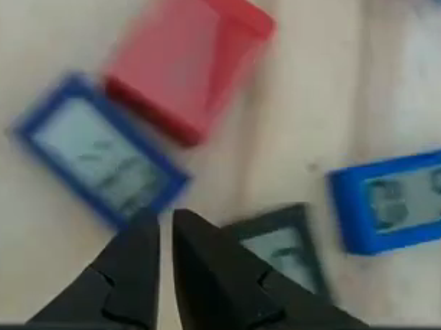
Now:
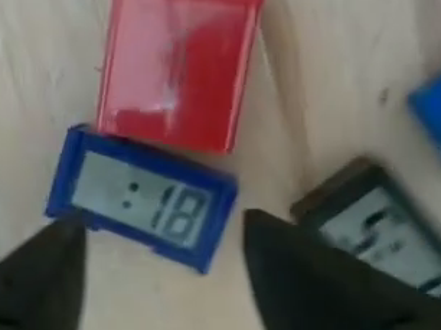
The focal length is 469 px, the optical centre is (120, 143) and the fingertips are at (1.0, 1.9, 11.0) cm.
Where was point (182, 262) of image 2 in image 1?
[112, 229]
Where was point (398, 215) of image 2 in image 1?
[301, 257]
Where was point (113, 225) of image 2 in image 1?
[62, 169]
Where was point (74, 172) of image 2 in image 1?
[52, 110]
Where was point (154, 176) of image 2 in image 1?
[125, 145]
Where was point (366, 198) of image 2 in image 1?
[281, 232]
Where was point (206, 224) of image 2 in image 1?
[153, 202]
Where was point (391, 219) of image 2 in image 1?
[294, 258]
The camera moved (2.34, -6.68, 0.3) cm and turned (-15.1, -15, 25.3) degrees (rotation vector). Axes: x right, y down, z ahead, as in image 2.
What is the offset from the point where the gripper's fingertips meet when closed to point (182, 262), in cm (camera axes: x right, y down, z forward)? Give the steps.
Match in image 1: (112, 229)
Lens distortion: small
Corrected for the turn = (112, 229) rotated by (15.1, 15, -25.3) degrees = (245, 76)
Parallax in y = 76 − 262 = -186 px
Pixels from centre = 76 − 143 = -67 px
Depth = (focal length × move down − pixels from centre × move ahead) ÷ parallax = (469 × (-6.68) − (-67) × 0.3) ÷ (-186) = (-3132.92 − (-20.1)) ÷ (-186) = -3112.82 ÷ (-186) = 16.7 cm
Right of the camera = (x − centre x) × depth ÷ focal length = (182 − 120) × 16.7 ÷ 469 = 2.2 cm
Down from the camera = (y − centre y) × depth ÷ focal length = (262 − 143) × 16.7 ÷ 469 = 4.2 cm
Offset = (right, down, depth) − fingertips = (2.2, 4.2, 16.7) − (1.0, 1.9, 11.0) = (1.2, 2.3, 5.7) cm
Between the fingers? no
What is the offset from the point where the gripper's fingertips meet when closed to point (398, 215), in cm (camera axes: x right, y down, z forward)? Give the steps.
Match in image 1: (301, 257)
Lens distortion: small
Corrected for the turn = (301, 257) rotated by (15.1, 15, -25.3) degrees = (466, 12)
Parallax in y = 12 − 215 = -203 px
Pixels from centre = 12 − 143 = -131 px
Depth = (focal length × move down − pixels from centre × move ahead) ÷ parallax = (469 × (-6.68) − (-131) × 0.3) ÷ (-203) = (-3132.92 − (-39.3)) ÷ (-203) = -3093.62 ÷ (-203) = 15.2 cm
Right of the camera = (x − centre x) × depth ÷ focal length = (398 − 120) × 15.2 ÷ 469 = 9.0 cm
Down from the camera = (y − centre y) × depth ÷ focal length = (215 − 143) × 15.2 ÷ 469 = 2.3 cm
Offset = (right, down, depth) − fingertips = (9.0, 2.3, 15.2) − (1.0, 1.9, 11.0) = (8.0, 0.4, 4.2) cm
Between the fingers? no
